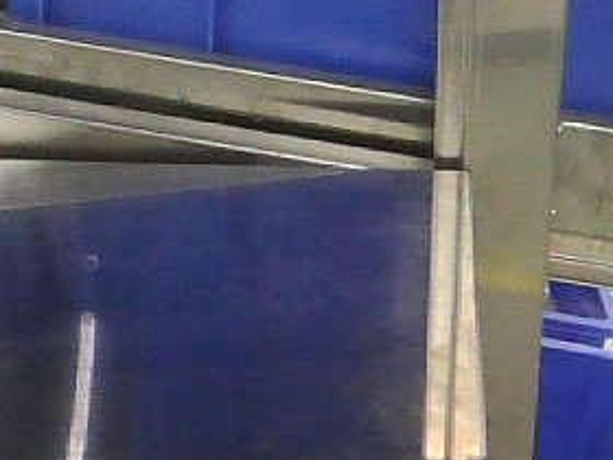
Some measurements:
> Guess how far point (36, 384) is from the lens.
The camera is 39 centimetres from point (36, 384).
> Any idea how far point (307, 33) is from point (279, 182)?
About 9 centimetres, straight-line.
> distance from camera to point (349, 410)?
37 centimetres from the camera.
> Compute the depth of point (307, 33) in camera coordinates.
Estimated at 60 centimetres.
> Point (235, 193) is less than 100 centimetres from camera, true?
yes
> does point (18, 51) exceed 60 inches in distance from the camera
no
